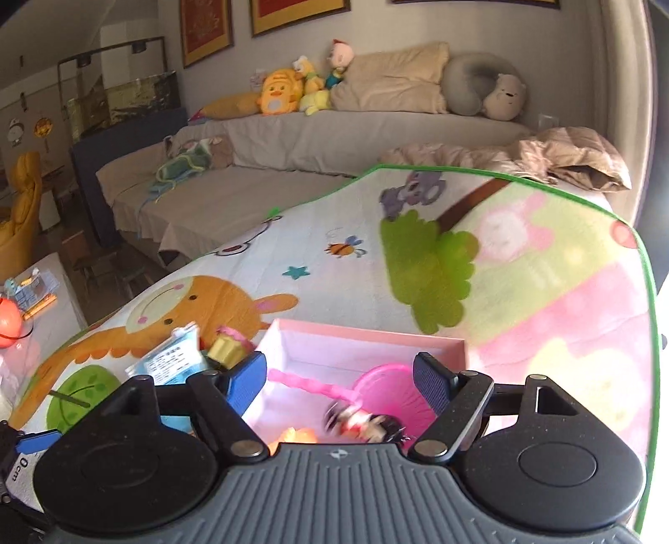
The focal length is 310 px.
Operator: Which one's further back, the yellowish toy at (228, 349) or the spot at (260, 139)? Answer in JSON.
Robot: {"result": "spot at (260, 139)"}
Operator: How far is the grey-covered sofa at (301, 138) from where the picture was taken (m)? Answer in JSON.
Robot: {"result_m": 1.260}
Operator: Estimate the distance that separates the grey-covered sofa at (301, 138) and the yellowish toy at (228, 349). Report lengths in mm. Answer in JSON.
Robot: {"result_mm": 1172}
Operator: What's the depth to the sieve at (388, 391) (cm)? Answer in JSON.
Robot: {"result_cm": 26.3}
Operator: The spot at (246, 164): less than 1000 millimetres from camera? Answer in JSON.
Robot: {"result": false}
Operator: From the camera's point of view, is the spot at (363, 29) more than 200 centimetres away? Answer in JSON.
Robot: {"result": false}
